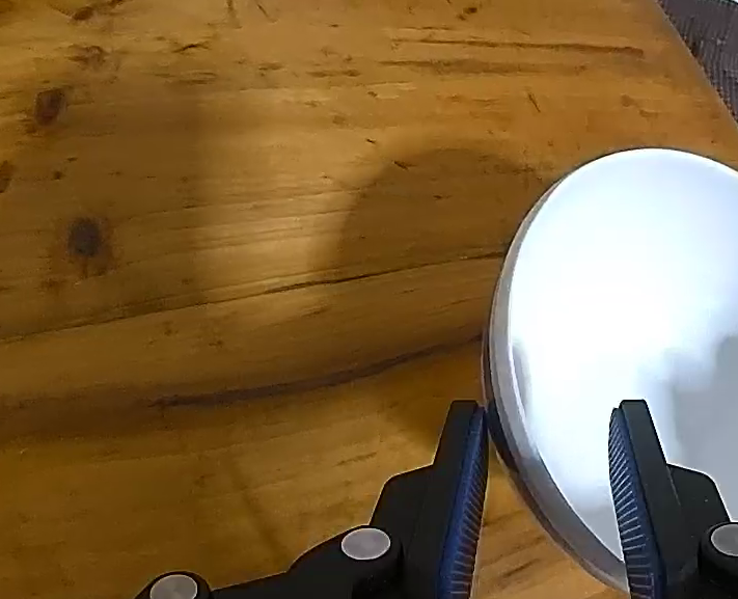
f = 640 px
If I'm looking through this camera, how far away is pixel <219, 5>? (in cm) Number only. 26.8
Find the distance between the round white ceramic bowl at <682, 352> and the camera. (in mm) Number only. 150
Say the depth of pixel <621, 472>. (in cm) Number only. 10.0
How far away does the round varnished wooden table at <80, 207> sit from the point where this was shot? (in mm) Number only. 215
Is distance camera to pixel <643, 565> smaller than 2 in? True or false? False.
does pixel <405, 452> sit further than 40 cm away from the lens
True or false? False.
